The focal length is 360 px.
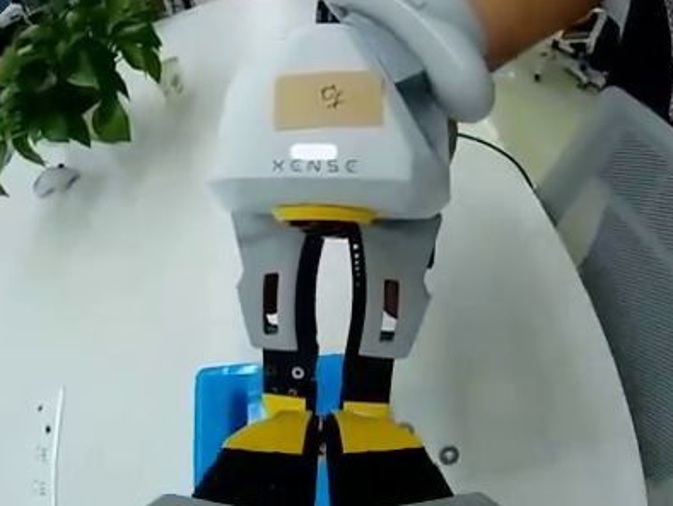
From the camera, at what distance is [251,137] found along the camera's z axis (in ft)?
0.272

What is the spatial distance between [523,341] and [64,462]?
1.560 feet

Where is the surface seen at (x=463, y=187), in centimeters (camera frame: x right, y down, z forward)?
(14.7, -7.5, 39.2)

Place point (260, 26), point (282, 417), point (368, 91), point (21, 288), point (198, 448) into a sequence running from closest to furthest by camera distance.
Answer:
point (368, 91) → point (282, 417) → point (198, 448) → point (21, 288) → point (260, 26)

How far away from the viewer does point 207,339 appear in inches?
12.83

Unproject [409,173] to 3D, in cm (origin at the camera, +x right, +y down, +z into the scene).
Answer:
(1.7, -1.9, 8.3)

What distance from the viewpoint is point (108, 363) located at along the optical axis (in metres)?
0.320

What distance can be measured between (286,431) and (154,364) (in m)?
0.282

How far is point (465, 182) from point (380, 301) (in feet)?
0.976

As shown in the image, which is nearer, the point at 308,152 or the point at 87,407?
the point at 308,152

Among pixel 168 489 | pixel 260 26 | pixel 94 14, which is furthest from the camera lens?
pixel 260 26

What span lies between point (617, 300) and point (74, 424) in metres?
0.598

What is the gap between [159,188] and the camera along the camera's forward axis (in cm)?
47.3

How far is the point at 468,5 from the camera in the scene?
0.245 ft

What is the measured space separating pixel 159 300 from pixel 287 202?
330 mm

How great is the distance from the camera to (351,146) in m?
0.081

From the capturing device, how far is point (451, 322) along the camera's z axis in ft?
0.998

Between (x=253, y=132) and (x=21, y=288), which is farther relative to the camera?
(x=21, y=288)

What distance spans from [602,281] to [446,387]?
8.96 inches

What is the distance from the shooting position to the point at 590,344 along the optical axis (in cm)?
26.4

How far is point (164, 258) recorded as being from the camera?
1.288ft

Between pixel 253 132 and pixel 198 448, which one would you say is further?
pixel 198 448

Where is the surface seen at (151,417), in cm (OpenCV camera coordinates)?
(-17.3, 15.7, 28.2)
